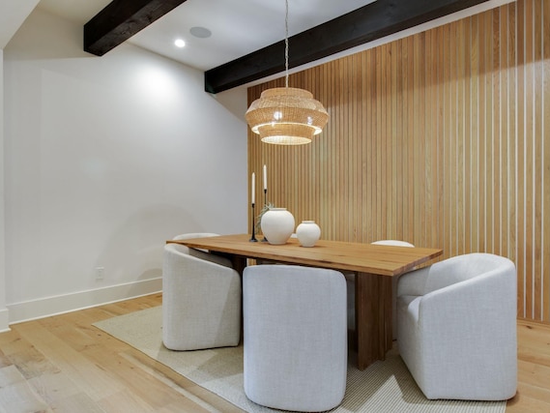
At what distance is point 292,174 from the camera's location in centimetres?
449

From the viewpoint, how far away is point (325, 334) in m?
1.57

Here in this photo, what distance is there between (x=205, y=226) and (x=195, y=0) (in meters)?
2.60

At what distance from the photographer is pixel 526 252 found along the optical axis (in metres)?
2.74

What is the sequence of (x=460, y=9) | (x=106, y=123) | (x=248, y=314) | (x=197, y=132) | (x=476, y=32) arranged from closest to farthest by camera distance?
1. (x=248, y=314)
2. (x=460, y=9)
3. (x=476, y=32)
4. (x=106, y=123)
5. (x=197, y=132)

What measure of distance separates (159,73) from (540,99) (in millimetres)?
3834

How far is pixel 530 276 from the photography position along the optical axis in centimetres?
274

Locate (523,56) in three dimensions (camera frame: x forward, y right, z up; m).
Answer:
(2.74, 2.08, 1.26)

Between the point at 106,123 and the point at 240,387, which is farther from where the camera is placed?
the point at 106,123

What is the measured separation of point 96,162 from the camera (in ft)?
11.3

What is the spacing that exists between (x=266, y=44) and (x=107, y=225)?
2.59 meters

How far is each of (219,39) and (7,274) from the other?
2.98 meters

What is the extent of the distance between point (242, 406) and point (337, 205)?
272 centimetres

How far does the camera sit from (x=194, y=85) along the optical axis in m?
4.36

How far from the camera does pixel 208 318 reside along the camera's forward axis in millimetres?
2317

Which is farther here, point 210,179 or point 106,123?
point 210,179

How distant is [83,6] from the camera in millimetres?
3046

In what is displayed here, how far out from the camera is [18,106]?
9.71 feet

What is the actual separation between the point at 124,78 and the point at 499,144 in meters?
3.78

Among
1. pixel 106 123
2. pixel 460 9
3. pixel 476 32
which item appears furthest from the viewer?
pixel 106 123

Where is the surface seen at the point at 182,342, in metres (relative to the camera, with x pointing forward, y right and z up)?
(2.30, -0.63, -0.93)

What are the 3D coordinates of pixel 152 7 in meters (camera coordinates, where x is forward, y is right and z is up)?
(2.61, -0.95, 1.54)
